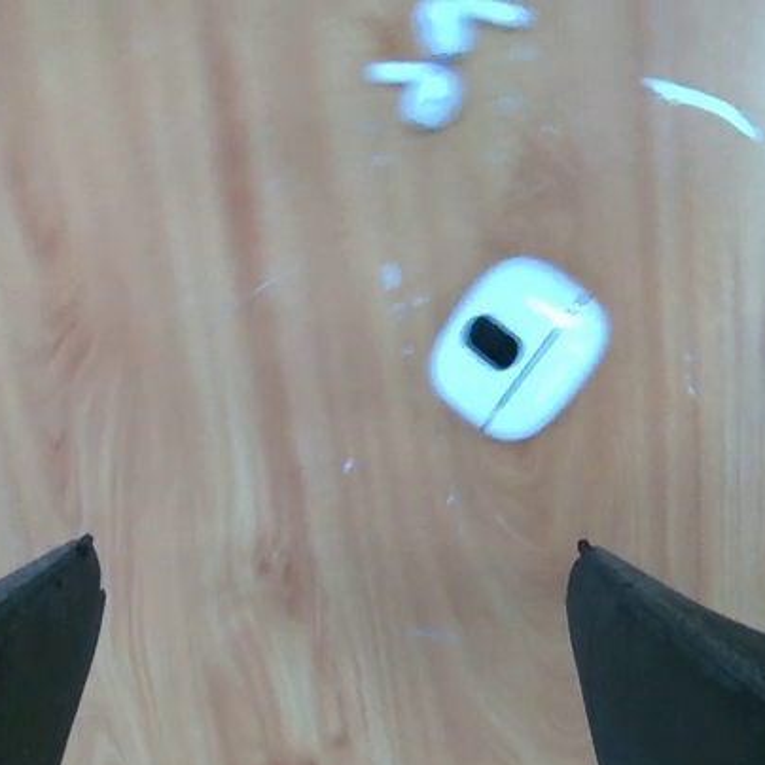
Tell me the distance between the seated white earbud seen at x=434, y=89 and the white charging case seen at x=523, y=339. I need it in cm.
Best guess: 8.4 cm.
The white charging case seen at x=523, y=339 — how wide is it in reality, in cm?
Something like 4.5 cm.
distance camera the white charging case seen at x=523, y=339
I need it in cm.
24.9 cm.
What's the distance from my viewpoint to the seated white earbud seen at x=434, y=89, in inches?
About 10.1 in.
